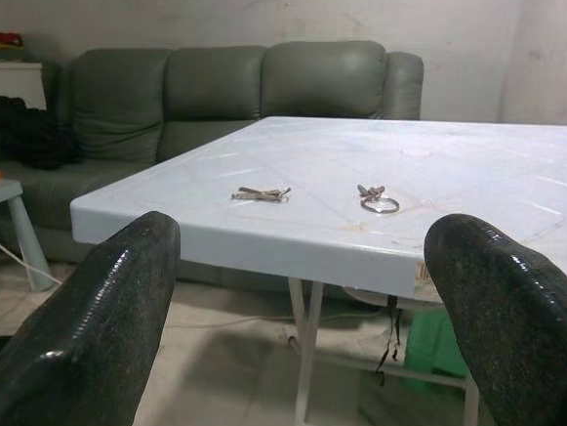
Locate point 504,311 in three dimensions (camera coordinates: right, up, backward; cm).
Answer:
(3.9, -1.8, -7.2)

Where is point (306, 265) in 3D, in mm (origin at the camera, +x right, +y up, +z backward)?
(21, -47, -357)

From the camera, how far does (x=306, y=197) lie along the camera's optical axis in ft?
1.469

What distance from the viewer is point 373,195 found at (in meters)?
0.452

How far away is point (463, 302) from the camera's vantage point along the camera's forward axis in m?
0.086

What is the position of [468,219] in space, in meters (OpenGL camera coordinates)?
(0.043, -0.001, -0.094)

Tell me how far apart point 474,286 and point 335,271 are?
27.0 cm

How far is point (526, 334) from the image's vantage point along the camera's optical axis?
66 mm

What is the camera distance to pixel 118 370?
6.4cm

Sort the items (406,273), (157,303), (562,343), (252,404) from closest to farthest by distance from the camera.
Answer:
(562,343) < (157,303) < (406,273) < (252,404)

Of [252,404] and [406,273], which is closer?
[406,273]

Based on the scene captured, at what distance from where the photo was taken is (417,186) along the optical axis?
19.19 inches

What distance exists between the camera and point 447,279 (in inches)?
3.71

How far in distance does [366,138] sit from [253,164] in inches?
11.68

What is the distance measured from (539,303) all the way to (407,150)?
65.7 cm

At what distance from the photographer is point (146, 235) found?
8.3 centimetres

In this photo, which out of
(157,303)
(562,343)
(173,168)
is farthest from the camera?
(173,168)

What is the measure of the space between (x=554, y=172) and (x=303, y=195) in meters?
0.361

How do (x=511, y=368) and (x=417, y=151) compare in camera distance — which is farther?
(x=417, y=151)

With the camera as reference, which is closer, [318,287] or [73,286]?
[73,286]

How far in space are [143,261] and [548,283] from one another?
0.072 m

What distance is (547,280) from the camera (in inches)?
2.68

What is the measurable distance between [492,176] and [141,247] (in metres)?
0.544
